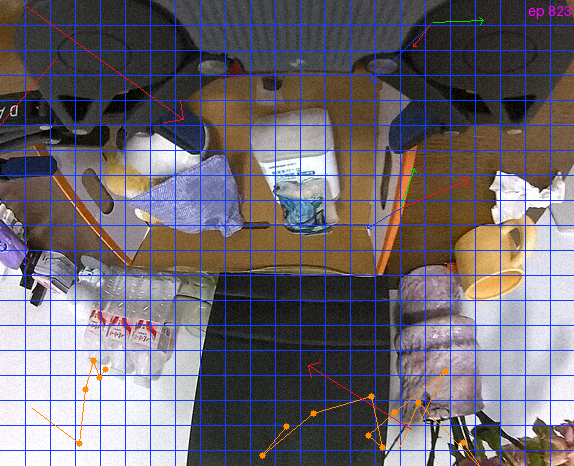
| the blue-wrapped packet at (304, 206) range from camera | 243 millimetres |
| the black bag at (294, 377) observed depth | 350 millimetres |
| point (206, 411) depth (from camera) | 323 millimetres |
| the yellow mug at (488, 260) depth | 308 millimetres |
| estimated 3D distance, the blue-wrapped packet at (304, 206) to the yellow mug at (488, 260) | 260 millimetres |
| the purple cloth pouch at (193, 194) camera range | 259 millimetres |
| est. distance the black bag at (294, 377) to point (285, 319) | 84 millimetres |
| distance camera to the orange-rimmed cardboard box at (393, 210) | 234 millimetres |
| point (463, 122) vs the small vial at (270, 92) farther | the small vial at (270, 92) |
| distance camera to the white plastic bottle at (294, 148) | 225 millimetres |
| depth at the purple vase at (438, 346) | 339 millimetres |
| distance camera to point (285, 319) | 399 millimetres |
